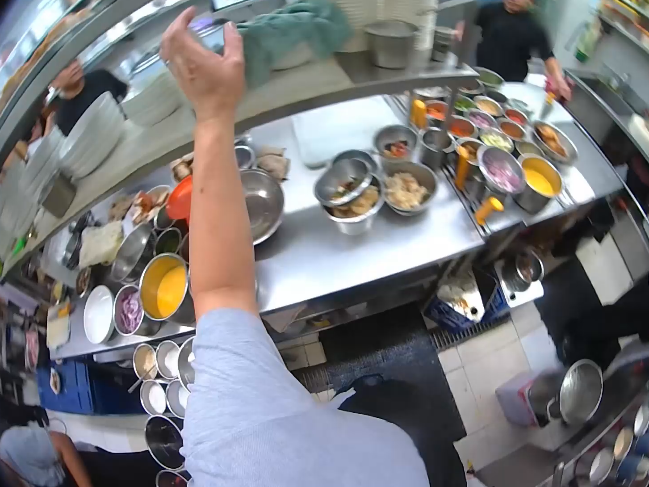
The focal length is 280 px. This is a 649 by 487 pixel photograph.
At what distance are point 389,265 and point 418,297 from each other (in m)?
0.703

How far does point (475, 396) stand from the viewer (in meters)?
1.159

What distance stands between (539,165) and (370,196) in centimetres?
60.3

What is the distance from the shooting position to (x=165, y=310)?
69.1cm

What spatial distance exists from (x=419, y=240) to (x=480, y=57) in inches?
56.61

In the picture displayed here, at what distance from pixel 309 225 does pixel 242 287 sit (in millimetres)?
511

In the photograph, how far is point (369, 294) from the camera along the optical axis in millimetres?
1254

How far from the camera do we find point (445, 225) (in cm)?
81.1

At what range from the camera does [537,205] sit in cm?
71.3

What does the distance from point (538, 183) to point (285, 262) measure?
85.2cm

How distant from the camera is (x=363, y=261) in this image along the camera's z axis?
0.800m

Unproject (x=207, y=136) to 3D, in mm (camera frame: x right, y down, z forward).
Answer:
(-135, -119, 275)

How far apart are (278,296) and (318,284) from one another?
0.409 feet

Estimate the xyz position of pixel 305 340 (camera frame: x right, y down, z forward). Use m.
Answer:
(-0.115, 0.540, 1.475)

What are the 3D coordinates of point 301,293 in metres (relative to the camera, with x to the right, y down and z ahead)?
(-0.067, 0.144, 0.790)

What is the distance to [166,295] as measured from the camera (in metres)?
0.717

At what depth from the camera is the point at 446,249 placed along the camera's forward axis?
30.06 inches

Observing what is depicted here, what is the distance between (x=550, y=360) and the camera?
110.5 centimetres
